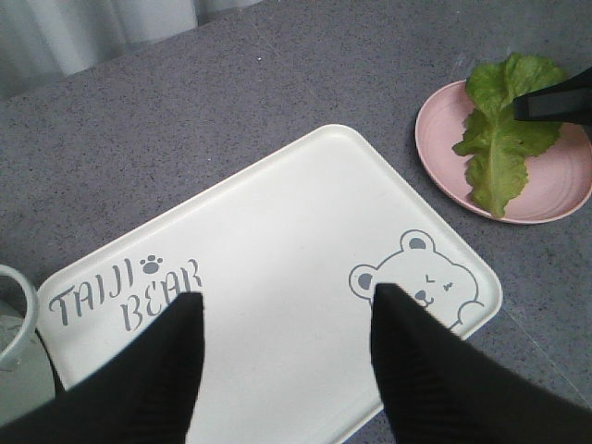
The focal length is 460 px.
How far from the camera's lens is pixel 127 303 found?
42.1 cm

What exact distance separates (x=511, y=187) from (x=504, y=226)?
0.041m

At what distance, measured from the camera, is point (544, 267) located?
0.454 metres

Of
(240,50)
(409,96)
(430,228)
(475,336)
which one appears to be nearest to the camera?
(475,336)

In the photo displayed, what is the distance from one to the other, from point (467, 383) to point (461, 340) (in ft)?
0.049

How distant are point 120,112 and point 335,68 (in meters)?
0.269

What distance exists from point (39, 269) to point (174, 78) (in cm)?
27.5

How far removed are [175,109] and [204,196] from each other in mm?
137

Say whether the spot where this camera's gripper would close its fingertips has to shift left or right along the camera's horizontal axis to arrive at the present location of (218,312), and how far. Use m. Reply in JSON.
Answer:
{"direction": "left", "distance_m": 0.061}

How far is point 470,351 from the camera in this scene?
0.086 metres

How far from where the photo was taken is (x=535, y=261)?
0.458m

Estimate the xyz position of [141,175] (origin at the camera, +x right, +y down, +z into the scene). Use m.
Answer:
(-0.156, -0.030, 0.498)

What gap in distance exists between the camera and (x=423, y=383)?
0.085 meters

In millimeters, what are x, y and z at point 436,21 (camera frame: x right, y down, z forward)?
(208, -251, 638)

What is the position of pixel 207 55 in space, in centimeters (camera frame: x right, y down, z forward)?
(-10.1, -19.3, 59.8)

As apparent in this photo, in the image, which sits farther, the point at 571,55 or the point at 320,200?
the point at 571,55

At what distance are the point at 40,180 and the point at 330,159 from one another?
311 mm

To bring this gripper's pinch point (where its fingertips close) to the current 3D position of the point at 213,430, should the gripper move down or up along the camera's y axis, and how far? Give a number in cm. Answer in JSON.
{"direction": "down", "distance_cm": 15.1}

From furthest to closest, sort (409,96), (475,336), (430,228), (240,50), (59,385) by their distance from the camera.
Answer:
(240,50), (409,96), (430,228), (475,336), (59,385)

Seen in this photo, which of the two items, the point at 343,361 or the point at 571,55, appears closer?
the point at 343,361

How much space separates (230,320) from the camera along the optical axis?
415mm

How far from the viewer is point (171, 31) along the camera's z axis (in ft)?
2.012

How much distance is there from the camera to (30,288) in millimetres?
314

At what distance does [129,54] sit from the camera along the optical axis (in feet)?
1.963

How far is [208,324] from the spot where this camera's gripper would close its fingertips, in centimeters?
31.1

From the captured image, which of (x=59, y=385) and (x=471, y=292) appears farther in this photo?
(x=471, y=292)

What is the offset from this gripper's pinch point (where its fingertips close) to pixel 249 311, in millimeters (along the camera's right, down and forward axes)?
(-33, 68, 299)
